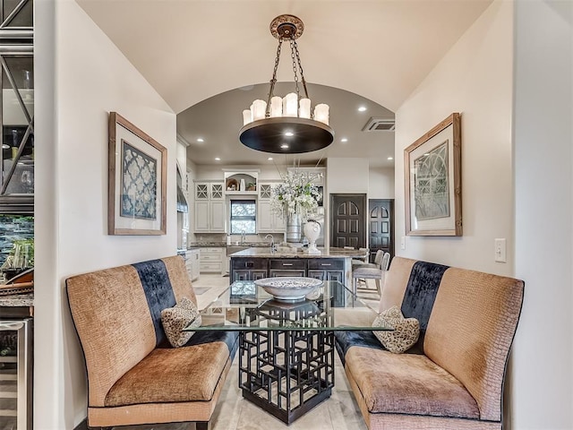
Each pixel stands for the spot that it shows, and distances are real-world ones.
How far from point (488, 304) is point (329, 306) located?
3.11 feet

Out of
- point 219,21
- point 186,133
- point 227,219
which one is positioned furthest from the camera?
point 227,219

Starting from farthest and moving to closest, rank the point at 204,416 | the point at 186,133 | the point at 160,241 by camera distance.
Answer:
the point at 186,133, the point at 160,241, the point at 204,416

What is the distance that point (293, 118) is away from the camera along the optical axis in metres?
2.12

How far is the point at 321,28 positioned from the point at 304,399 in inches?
103

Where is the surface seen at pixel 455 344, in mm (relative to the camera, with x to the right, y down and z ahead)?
(895, 686, 1626)

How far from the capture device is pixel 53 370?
151cm

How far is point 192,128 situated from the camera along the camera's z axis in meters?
5.41

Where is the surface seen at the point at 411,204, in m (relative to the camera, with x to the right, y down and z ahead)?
(1.10, -0.09, 2.70)

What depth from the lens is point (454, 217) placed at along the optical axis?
1.98 metres

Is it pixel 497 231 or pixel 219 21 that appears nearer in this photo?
pixel 497 231

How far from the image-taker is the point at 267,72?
2.88m

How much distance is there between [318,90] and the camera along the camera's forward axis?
13.0ft

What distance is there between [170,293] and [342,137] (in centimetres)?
468

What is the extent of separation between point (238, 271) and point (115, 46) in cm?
271

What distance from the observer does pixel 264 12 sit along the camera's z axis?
2.04 meters

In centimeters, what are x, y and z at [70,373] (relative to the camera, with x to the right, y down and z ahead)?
(-113, 82, 160)

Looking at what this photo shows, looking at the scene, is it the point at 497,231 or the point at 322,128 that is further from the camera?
the point at 322,128

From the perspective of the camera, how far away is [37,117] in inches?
60.6

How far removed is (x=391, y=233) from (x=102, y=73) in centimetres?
804

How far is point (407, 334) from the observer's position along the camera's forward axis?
77.4 inches

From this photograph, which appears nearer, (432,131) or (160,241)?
(432,131)

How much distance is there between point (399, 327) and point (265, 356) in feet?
3.99
